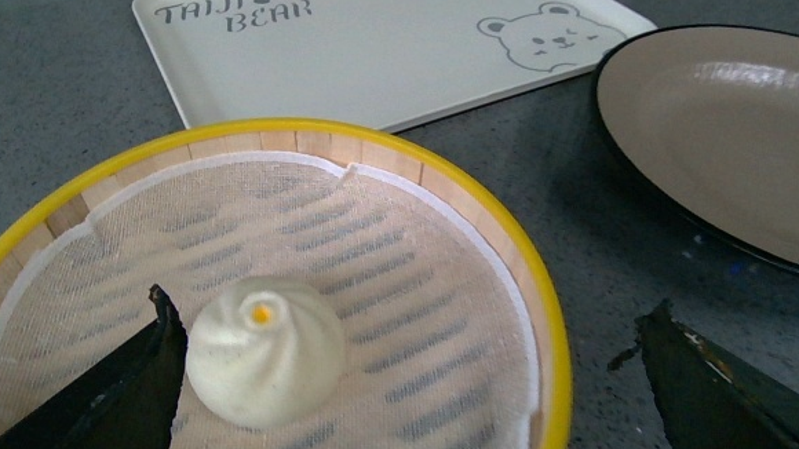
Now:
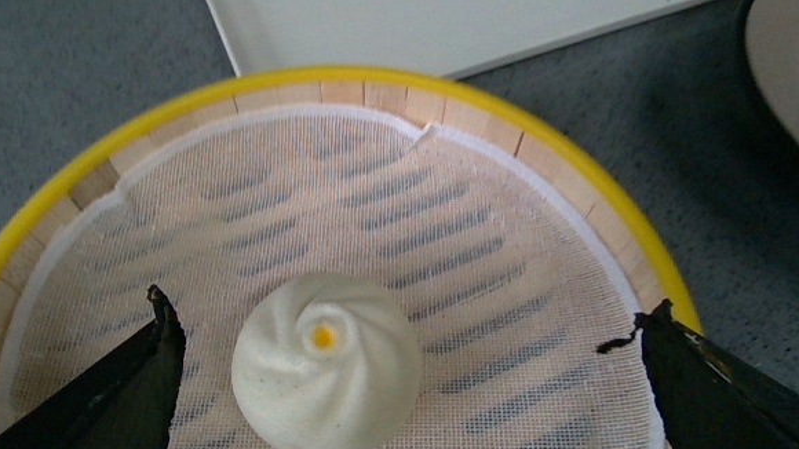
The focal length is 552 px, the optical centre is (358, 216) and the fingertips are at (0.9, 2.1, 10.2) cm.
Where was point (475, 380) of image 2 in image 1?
[393, 361]
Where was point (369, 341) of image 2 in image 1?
[299, 317]
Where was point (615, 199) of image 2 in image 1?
[494, 210]
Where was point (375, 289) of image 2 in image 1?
[305, 286]
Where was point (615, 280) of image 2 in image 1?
[500, 273]
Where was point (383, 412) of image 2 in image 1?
[312, 376]
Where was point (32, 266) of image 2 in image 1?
[10, 282]
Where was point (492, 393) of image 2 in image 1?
[407, 370]
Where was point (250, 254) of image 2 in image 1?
[201, 273]
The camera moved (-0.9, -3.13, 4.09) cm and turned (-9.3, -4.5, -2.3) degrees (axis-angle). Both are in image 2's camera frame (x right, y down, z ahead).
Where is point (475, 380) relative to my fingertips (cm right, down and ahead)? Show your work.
Match in image 1: (393, 361)
Lens distortion: small
Without the rotation = (393, 361) rotated by (9.3, 4.5, 2.3) degrees = (431, 271)
Parallax in y = 271 - 380 = -109 px
Pixels from centre = 271 - 216 = 55 px
Depth = (focal length × move down - pixels from centre × move ahead) / parallax = (552 × (-3.13) - 55 × 4.09) / (-109) = (-1727.76 - 224.95) / (-109) = -1952.71 / (-109) = 17.9 cm
Right of the camera = (x - centre x) × depth / focal length = (475 - 358) × 17.9 / 552 = 3.8 cm
Down from the camera = (y - centre y) × depth / focal length = (380 - 216) × 17.9 / 552 = 5.3 cm
From the fingertips = (right, down, depth) - fingertips = (3.8, 5.3, 17.9) - (0.9, 2.1, 10.2) = (2.9, 3.2, 7.7) cm
Between the fingers? no
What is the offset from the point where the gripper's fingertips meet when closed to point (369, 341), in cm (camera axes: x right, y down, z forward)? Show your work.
Match in image 1: (299, 317)
Lens distortion: small
Without the rotation = (299, 317) rotated by (9.3, 4.5, 2.3) degrees = (341, 224)
Parallax in y = 224 - 341 = -117 px
Pixels from centre = 224 - 216 = 8 px
Depth = (focal length × move down - pixels from centre × move ahead) / parallax = (552 × (-3.13) - 8 × 4.09) / (-117) = (-1727.76 - 32.72) / (-117) = -1760.48 / (-117) = 15.0 cm
Right of the camera = (x - centre x) × depth / focal length = (369 - 358) × 15.0 / 552 = 0.3 cm
Down from the camera = (y - centre y) × depth / focal length = (341 - 216) × 15.0 / 552 = 3.4 cm
From the fingertips = (right, down, depth) - fingertips = (0.3, 3.4, 15.0) - (0.9, 2.1, 10.2) = (-0.6, 1.3, 4.8) cm
Between the fingers? no
